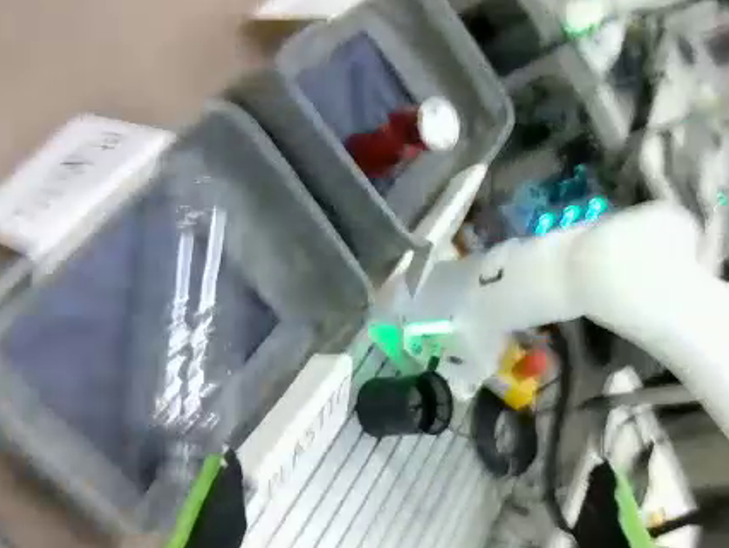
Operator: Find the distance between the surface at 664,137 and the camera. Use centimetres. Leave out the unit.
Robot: 178
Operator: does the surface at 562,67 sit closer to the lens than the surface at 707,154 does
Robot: Yep.
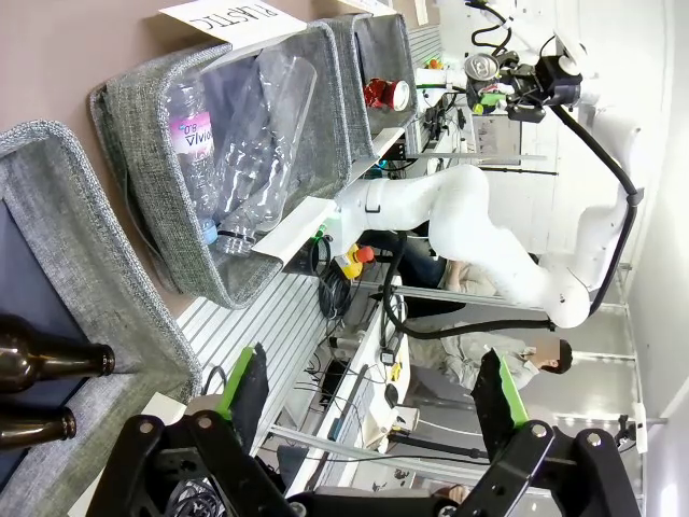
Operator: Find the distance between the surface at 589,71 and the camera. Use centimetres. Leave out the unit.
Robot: 49
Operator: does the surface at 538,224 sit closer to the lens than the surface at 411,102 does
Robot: Nope.
